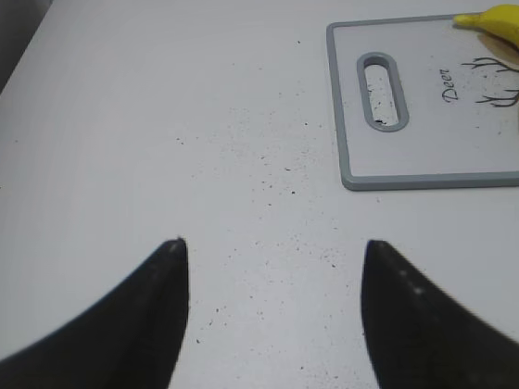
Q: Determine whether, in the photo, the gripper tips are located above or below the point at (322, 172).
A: below
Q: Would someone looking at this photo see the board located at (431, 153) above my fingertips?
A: yes
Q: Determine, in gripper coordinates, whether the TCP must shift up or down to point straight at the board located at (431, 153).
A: down
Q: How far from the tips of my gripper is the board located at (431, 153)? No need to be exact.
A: 31 centimetres
